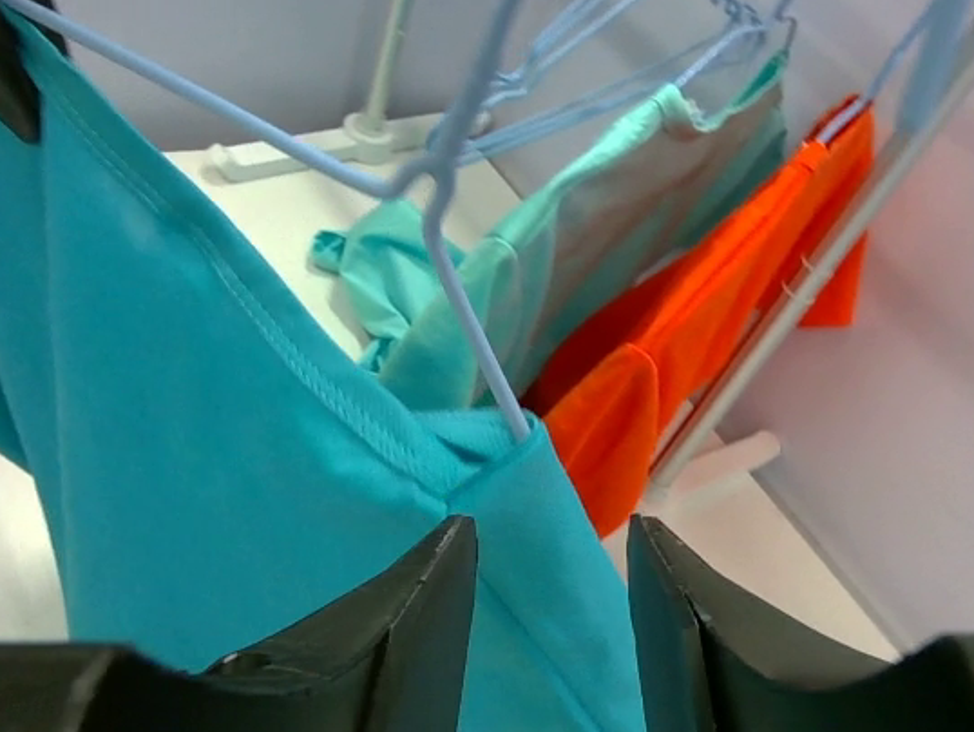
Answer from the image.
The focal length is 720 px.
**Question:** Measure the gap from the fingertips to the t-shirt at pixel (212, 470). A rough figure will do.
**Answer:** About 0.12 m.

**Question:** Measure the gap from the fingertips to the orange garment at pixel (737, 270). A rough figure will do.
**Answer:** About 0.24 m.

